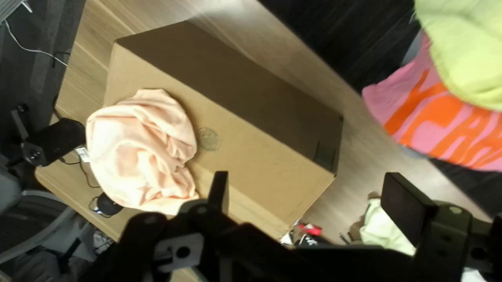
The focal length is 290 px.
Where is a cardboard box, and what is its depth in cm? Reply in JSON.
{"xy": [259, 169], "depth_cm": 55.3}
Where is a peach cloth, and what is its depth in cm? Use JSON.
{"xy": [137, 152], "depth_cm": 54.0}
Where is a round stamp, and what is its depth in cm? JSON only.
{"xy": [209, 138], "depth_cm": 54.7}
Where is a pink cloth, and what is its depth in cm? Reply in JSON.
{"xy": [441, 120], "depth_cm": 32.0}
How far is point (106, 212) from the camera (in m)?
1.09
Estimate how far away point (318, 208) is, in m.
0.91
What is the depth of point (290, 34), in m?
0.68
